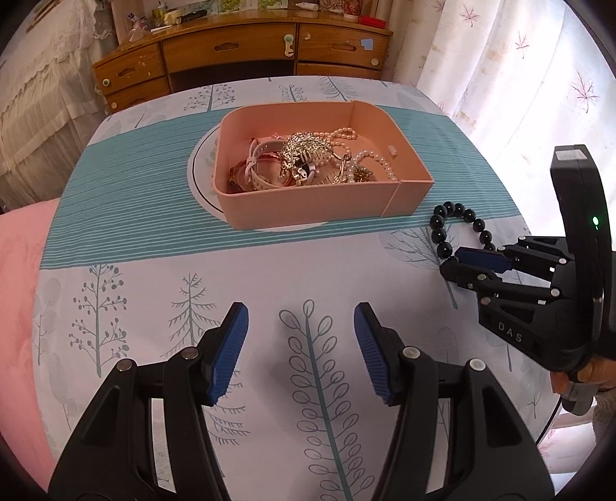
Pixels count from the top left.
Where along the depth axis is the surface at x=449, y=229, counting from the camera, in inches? ~8.3 inches
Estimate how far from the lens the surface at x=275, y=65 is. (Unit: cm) ~68.8 centimeters
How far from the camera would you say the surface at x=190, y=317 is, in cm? ~15.6 centimeters
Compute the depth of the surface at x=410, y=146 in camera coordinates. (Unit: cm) ~19.3 centimeters
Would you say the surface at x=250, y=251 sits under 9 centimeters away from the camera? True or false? false
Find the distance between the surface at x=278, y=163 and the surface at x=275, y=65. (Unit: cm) ~72.7 centimeters
